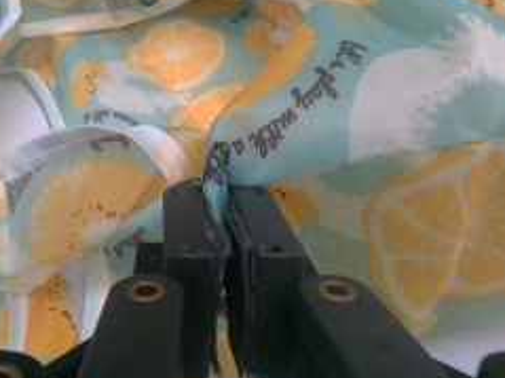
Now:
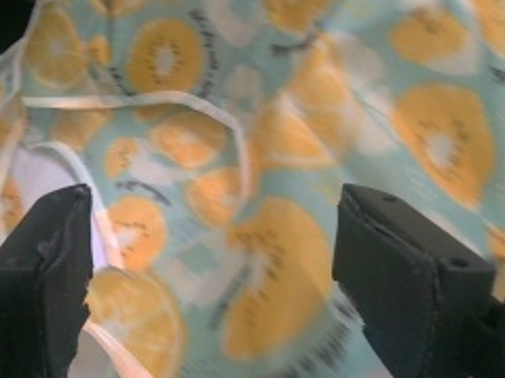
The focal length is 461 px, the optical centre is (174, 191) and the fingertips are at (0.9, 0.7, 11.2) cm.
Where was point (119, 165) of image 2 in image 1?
[87, 92]
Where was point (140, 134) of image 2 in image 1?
[113, 56]
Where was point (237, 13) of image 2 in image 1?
out of view
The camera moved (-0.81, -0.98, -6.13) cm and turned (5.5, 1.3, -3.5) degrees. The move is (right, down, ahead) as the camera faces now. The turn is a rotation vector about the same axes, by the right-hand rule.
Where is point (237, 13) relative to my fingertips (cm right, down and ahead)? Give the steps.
In image 1: out of view, so can't triangulate
Depth by eye ≈ 26.3 cm
Right of the camera = (x − centre x) × depth / focal length = (237 − 174) × 26.3 / 461 = 3.6 cm
Down from the camera = (y − centre y) × depth / focal length = (13 − 191) × 26.3 / 461 = -10.2 cm
From the fingertips = (right, down, depth) − fingertips = (3.6, -10.2, 26.3) − (0.9, 0.7, 11.2) = (2.7, -10.9, 15.1) cm
If I closed now, would that point be between the fingertips? no
